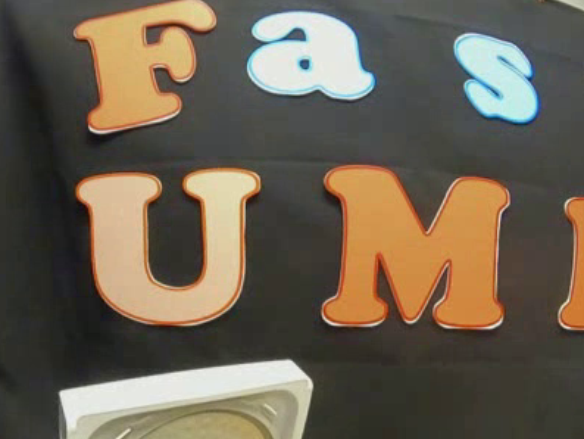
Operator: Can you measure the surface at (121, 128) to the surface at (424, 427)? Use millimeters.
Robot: approximately 873 millimeters
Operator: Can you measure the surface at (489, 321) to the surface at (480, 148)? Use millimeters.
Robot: approximately 377 millimeters
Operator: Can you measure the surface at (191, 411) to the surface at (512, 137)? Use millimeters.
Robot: approximately 874 millimeters
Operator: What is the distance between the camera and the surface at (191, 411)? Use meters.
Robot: approximately 0.350 meters
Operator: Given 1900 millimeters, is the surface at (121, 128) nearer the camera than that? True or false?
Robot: true
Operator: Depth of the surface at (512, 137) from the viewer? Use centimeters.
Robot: approximately 90.2 centimeters
